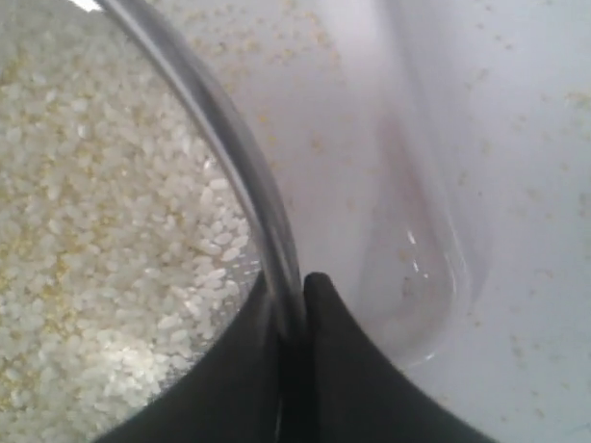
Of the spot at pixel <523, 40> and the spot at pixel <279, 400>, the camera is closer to the spot at pixel <279, 400>.
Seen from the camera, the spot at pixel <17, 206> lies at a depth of 13.1 centimetres.
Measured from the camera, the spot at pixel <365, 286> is 17.2 centimetres away.
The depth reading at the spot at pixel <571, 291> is 16.8 centimetres.
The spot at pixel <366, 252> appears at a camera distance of 16.9 centimetres.
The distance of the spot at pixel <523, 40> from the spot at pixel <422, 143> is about 4.5 centimetres.
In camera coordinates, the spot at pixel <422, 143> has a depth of 15.7 centimetres.
